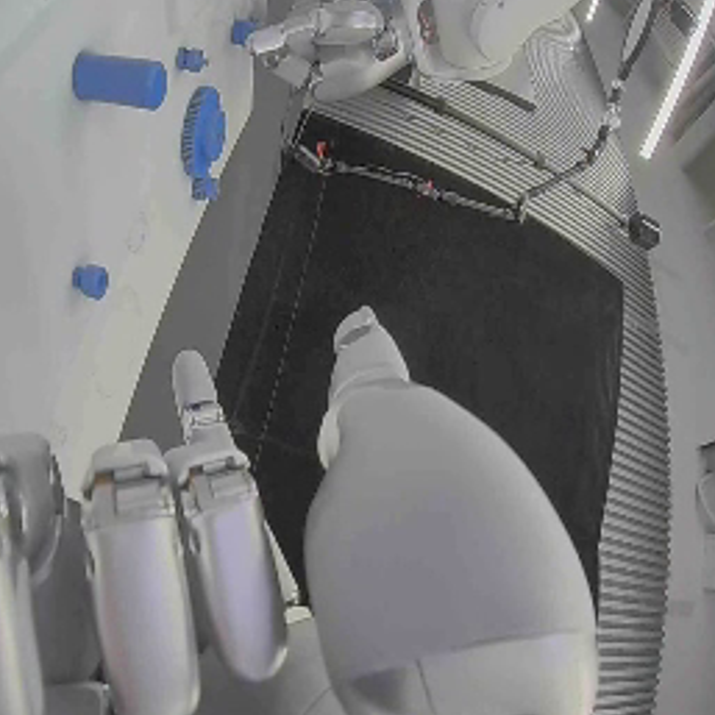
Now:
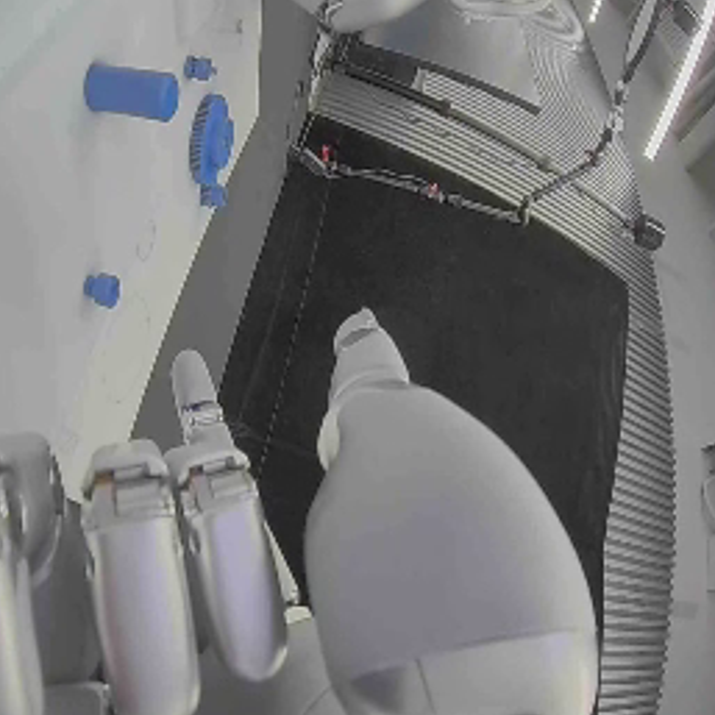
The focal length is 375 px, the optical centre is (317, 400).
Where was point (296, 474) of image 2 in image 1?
[294, 472]
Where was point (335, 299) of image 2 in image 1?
[331, 295]
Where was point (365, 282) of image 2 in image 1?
[362, 278]
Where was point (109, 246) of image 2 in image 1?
[98, 237]
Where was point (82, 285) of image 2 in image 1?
[70, 276]
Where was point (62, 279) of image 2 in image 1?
[53, 271]
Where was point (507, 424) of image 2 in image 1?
[503, 421]
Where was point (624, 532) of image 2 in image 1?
[618, 530]
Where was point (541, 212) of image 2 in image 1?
[536, 211]
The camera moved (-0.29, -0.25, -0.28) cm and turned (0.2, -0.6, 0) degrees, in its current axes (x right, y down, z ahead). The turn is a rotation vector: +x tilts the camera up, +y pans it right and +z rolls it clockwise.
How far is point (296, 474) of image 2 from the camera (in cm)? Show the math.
In image 1: (294, 472)
Lens distortion: too large to triangulate
Estimated depth ~ 92.1 cm
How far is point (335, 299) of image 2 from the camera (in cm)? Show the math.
In image 1: (331, 295)
Lens distortion: too large to triangulate
Estimated depth ~ 100.5 cm
